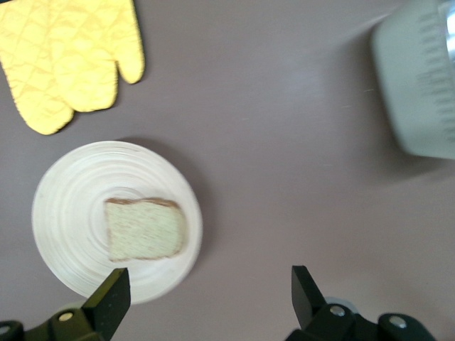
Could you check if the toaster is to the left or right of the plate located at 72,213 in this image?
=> right
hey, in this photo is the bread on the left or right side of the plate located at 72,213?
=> right
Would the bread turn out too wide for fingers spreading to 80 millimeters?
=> yes
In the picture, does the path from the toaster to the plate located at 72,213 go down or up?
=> down
